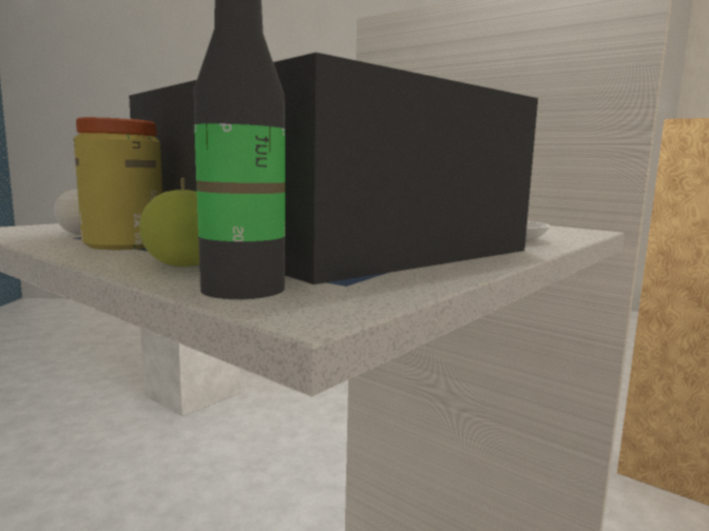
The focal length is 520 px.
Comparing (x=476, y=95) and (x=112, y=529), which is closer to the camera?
(x=476, y=95)

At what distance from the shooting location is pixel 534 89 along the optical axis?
0.922 m

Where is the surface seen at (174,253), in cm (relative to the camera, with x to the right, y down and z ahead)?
(-14.7, -1.0, 42.8)

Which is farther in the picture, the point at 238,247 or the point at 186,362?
the point at 186,362

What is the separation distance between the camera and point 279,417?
2155 millimetres

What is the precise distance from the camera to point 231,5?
33.1 cm

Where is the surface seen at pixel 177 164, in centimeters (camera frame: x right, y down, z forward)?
(-19.3, -11.0, 57.3)

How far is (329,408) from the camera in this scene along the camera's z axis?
2.246 meters

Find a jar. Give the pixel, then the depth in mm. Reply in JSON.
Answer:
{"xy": [115, 179], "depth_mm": 511}

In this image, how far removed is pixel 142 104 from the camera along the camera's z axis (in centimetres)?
63.2

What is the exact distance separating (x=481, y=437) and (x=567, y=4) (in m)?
0.843

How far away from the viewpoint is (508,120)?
20.87 inches

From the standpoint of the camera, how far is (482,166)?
1.690 ft

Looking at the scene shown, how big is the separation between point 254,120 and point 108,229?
26.4 centimetres

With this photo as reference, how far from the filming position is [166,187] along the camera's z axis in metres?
0.605

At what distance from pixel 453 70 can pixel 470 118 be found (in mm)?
588

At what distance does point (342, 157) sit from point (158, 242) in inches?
6.49

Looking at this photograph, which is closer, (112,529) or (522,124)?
(522,124)
